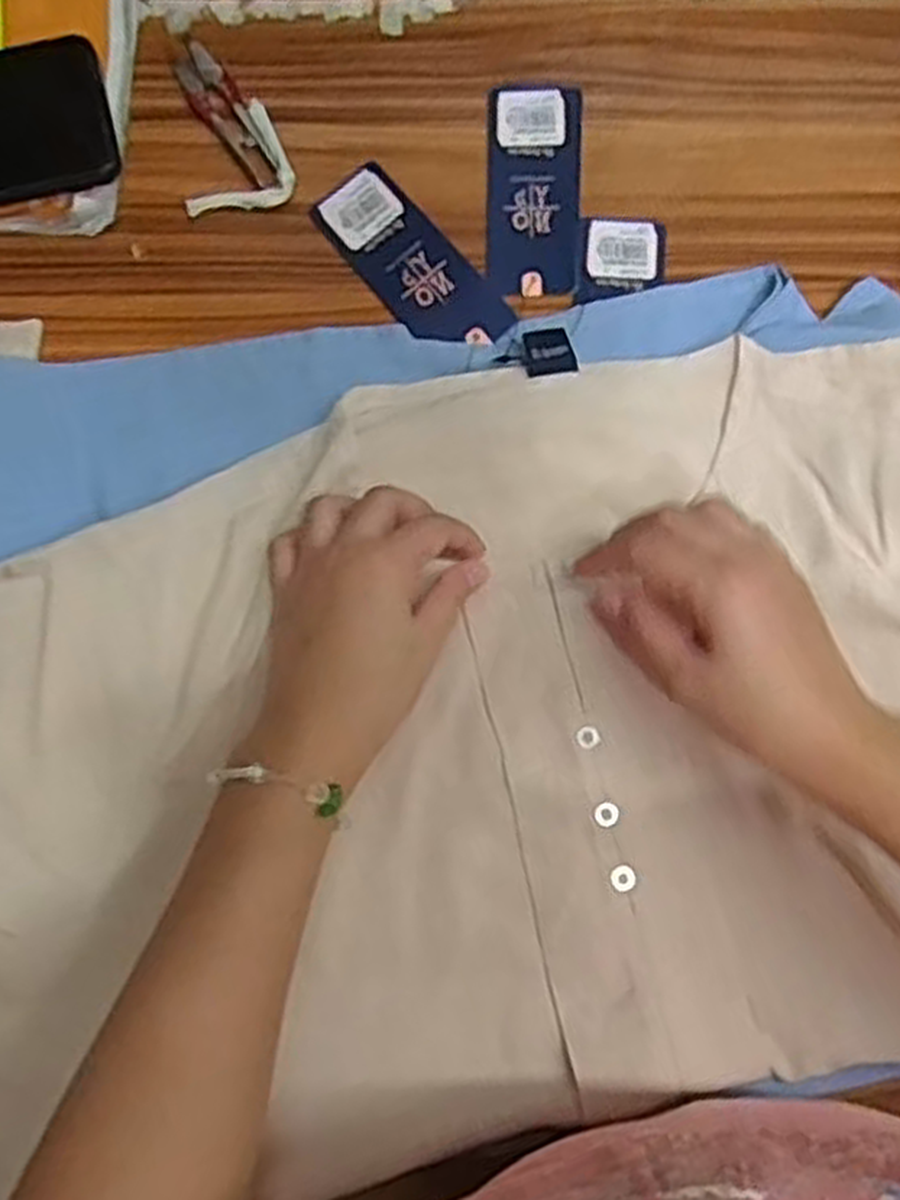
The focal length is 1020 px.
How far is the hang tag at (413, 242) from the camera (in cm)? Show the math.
Endpoints: (344, 179), (495, 341)
Real size ≈ 11.3 cm
Apparent size = √((495 - 344)² + (341 - 179)²) = 221 px
Depth = focal length × real size / apparent size = 1020 × 11.3 / 221 = 52.2 cm
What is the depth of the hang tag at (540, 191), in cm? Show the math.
Endpoints: (534, 84), (530, 298)
Real size ≈ 11.1 cm
Apparent size = √((534 - 530)² + (298 - 84)²) = 214 px
Depth = focal length × real size / apparent size = 1020 × 11.1 / 214 = 52.9 cm
